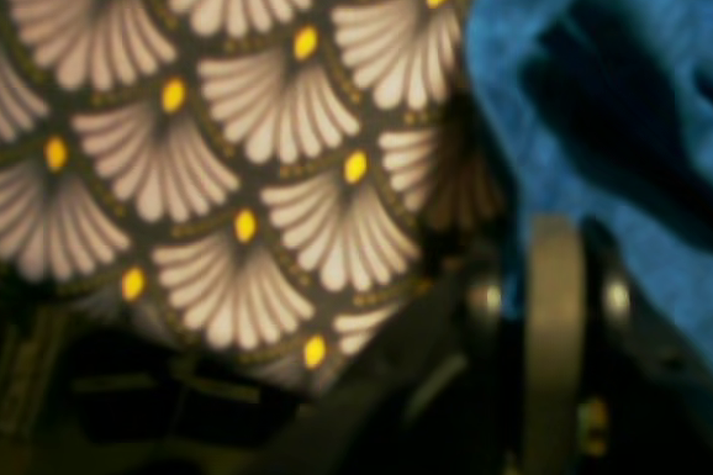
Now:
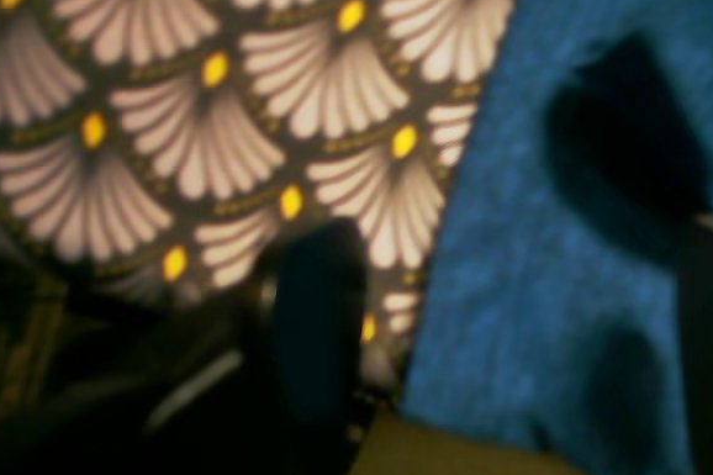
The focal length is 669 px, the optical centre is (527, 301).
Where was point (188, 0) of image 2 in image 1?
[147, 27]
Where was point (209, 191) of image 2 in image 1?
[166, 214]
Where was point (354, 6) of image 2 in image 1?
[309, 34]
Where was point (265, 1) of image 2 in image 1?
[223, 29]
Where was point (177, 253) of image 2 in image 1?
[135, 274]
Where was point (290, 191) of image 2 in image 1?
[244, 215]
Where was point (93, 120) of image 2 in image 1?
[55, 144]
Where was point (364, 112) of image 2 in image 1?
[317, 139]
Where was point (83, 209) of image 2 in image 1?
[44, 230]
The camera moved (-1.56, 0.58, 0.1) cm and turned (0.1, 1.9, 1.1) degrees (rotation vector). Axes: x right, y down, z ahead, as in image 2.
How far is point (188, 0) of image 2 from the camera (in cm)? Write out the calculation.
Same point in image 1: (147, 27)
Lens distortion: small
With the camera's turn undone = (147, 27) rotated by (-0.1, -1.9, -1.1) degrees = (112, 31)
Disparity in x = 112 - 188 = -76 px
Pixels from centre = 112 - 527 = -415 px
Depth = (focal length * move right - pixels from centre * move ahead) / disparity = (669 * (-1.56) - (-415) * 0.1) / (-76) = (-1043.64 - (-41.5)) / (-76) = -1002.14 / (-76) = 13.2 cm
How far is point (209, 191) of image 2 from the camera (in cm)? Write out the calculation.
Same point in image 1: (166, 214)
Lens distortion: small
With the camera's turn undone = (166, 214) rotated by (-0.1, -1.9, -1.1) degrees = (135, 221)
Disparity in x = 135 - 209 = -74 px
Pixels from centre = 135 - 527 = -392 px
Depth = (focal length * move right - pixels from centre * move ahead) / disparity = (669 * (-1.56) - (-392) * 0.1) / (-74) = (-1043.64 - (-39.2)) / (-74) = -1004.44 / (-74) = 13.6 cm
